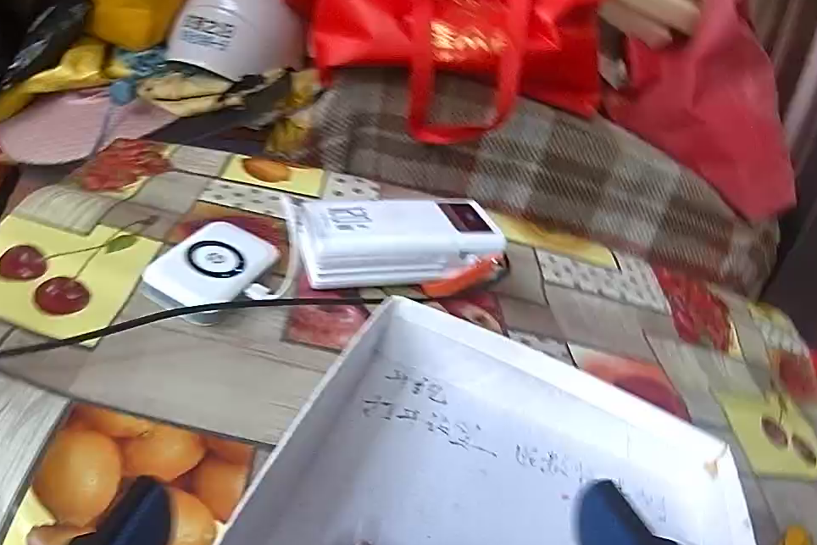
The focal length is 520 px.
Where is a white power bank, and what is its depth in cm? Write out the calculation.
Pixel: (354, 242)
Opposite edges: (297, 244), (505, 242)
Apparent span = √((505 − 297)² + (244 − 242)²) = 208 px
Physical span ≈ 15.2 cm
Distance = focal length × physical span / apparent span = 520 × 15.2 / 208 = 38.0 cm
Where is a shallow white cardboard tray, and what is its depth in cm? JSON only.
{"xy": [448, 445], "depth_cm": 27.2}
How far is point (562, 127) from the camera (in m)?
0.593
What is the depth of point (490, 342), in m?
0.295
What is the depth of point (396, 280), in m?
0.371
